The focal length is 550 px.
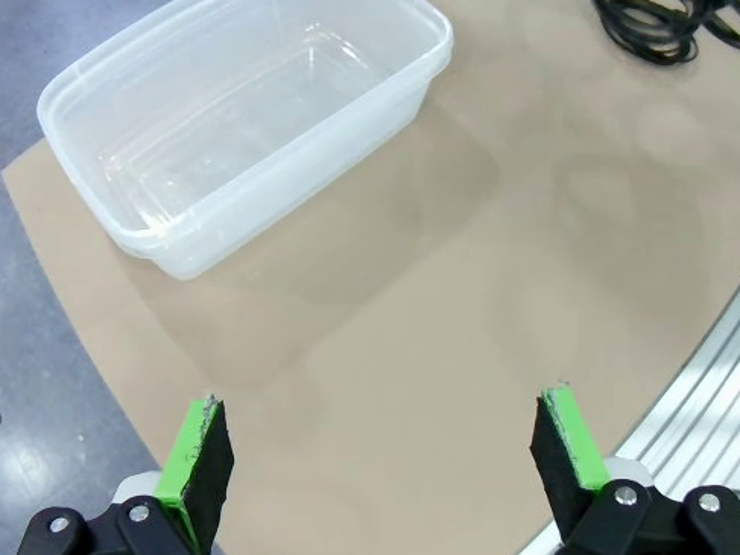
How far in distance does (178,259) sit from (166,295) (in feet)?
0.215

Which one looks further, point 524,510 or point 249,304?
point 249,304

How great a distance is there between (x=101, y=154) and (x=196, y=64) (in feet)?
0.420

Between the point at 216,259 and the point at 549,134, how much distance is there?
1.171 feet

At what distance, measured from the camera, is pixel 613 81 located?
58.6cm

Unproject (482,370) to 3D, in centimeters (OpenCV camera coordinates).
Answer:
(9.2, 7.6, 44.3)

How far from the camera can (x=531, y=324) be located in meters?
0.461

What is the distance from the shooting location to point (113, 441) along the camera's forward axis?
1218 millimetres

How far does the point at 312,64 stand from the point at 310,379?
0.326 metres

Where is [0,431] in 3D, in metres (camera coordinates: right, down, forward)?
(-0.987, 0.412, 1.202)

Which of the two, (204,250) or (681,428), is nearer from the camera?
(204,250)

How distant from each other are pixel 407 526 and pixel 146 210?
35.1 centimetres

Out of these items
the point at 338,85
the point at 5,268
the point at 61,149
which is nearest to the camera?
the point at 61,149

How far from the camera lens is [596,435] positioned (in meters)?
0.424

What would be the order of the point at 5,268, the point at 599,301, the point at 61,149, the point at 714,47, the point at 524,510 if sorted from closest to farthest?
the point at 61,149, the point at 524,510, the point at 599,301, the point at 714,47, the point at 5,268

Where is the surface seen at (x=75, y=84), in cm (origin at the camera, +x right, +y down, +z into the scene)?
(-25.6, -16.5, 41.0)

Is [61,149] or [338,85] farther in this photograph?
[338,85]

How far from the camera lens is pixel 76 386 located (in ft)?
4.151

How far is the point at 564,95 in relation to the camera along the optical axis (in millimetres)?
569

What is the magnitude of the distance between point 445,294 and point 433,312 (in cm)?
2.0

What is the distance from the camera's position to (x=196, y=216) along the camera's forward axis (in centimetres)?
36.0

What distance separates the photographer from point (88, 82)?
421mm

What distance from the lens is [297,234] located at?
1.581 feet
